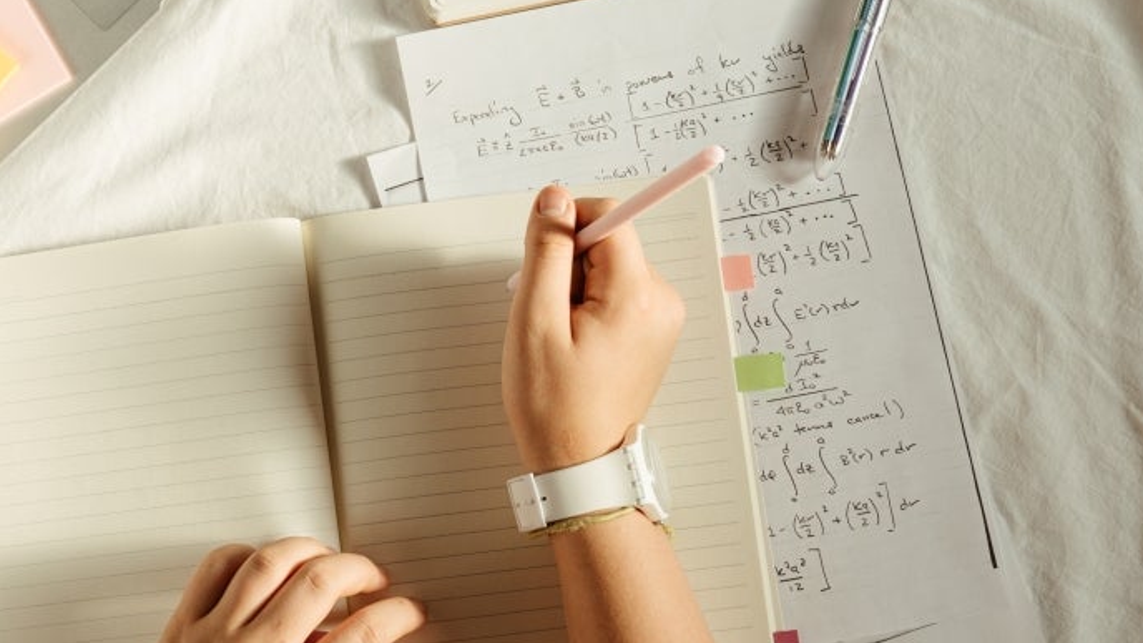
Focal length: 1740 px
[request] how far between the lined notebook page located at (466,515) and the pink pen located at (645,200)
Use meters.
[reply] 0.182 meters
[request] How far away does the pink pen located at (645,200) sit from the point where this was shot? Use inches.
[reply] 26.3 inches
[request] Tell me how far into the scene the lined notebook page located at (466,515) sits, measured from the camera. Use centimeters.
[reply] 76.6 centimeters
